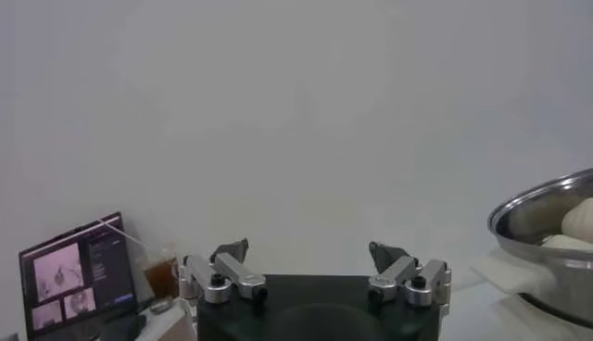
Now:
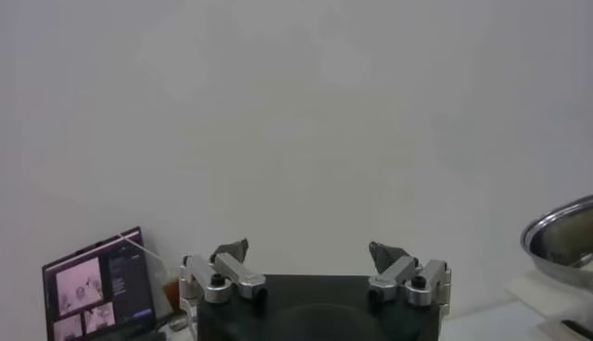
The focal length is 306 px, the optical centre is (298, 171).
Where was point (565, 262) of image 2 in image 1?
[530, 241]
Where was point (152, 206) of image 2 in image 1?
[132, 191]
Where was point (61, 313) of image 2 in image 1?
[40, 299]
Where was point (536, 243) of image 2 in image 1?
[503, 224]
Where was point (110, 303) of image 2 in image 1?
[90, 289]
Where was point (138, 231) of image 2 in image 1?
[118, 216]
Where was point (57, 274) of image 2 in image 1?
[35, 261]
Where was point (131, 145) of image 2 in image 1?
[110, 129]
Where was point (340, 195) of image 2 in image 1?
[321, 180]
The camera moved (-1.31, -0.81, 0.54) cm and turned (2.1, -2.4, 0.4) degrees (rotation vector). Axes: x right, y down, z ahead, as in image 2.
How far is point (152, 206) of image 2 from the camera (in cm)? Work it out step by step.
Same point in image 1: (132, 191)
Lens distortion: small
Corrected for the turn = (132, 191) rotated by (-2.1, 2.4, -0.4) degrees = (148, 203)
Parallax in x = 148 - 152 = -4 px, too small to triangulate
Estimated depth ≈ 83.1 cm
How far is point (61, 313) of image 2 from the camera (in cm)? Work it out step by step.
Same point in image 1: (40, 299)
Lens distortion: small
Corrected for the turn = (40, 299) rotated by (-2.1, 2.4, -0.4) degrees = (58, 310)
Parallax in x = 58 - 61 = -3 px, too small to triangulate
Estimated depth ≈ 84.7 cm
